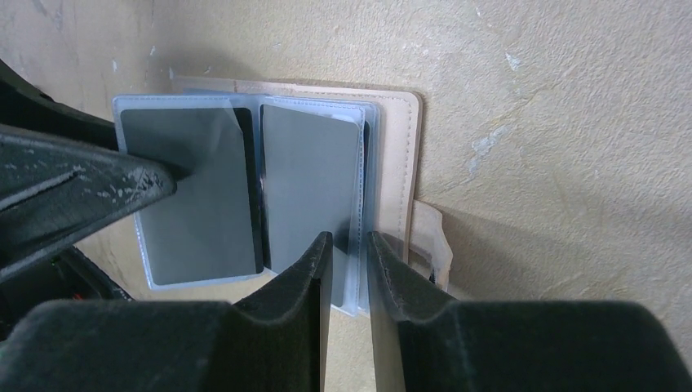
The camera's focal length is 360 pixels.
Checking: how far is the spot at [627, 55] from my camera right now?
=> 4 inches
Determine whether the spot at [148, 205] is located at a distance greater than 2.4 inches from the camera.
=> Yes
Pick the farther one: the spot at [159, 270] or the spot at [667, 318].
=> The spot at [159, 270]
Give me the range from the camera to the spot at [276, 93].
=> 7 inches
